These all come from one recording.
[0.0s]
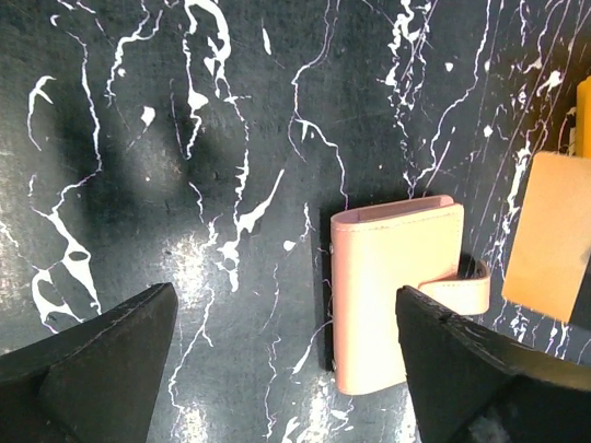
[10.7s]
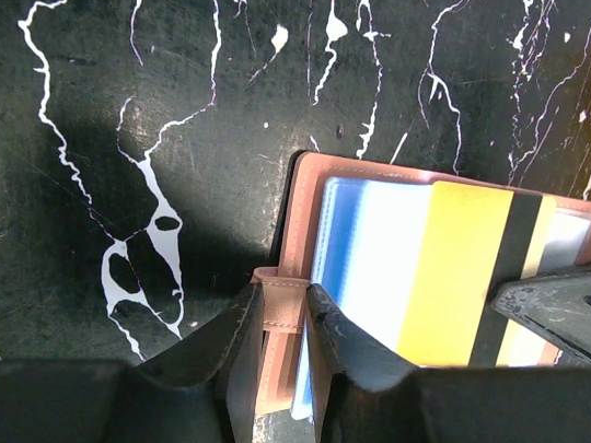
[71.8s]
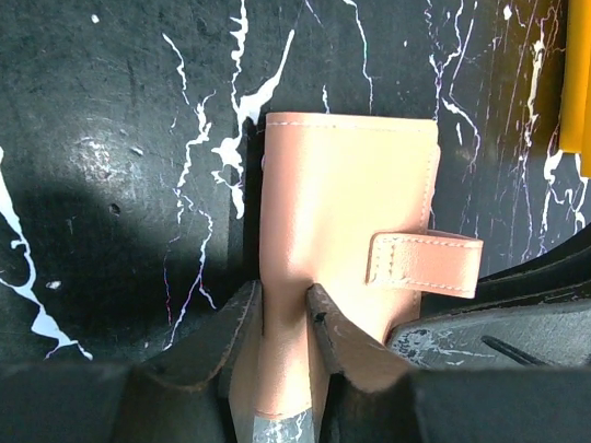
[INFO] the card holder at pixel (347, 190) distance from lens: 0.144 meters.
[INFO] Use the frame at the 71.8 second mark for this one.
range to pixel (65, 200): 0.112 meters.
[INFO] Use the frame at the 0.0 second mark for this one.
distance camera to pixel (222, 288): 0.209 meters.
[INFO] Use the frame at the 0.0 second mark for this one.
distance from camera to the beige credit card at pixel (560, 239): 0.211 meters.
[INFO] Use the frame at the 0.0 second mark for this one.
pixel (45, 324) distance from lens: 0.179 meters.
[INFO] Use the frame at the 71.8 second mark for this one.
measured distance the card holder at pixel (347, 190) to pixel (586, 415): 0.115 meters.
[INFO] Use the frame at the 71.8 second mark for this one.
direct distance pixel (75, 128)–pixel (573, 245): 0.193 meters.
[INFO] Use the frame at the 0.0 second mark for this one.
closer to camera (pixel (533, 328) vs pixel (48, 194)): Pixel (48, 194).
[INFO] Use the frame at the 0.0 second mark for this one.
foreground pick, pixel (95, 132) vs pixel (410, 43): Pixel (95, 132).
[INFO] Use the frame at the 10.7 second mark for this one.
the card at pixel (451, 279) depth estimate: 0.184 meters.
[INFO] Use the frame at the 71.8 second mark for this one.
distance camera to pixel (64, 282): 0.115 meters.
